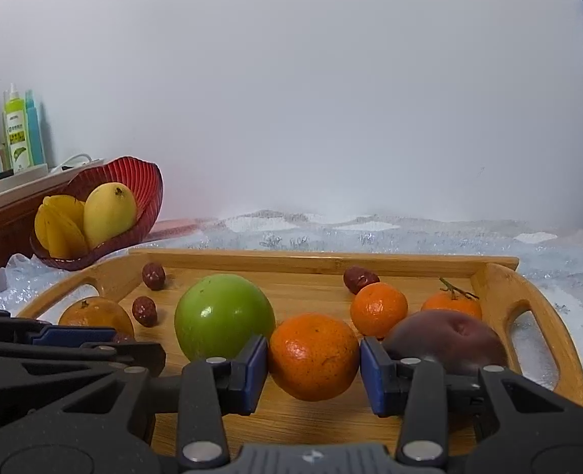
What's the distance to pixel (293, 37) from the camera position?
54.2 cm

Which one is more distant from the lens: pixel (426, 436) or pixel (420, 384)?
pixel (420, 384)

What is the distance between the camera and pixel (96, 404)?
7.5 cm

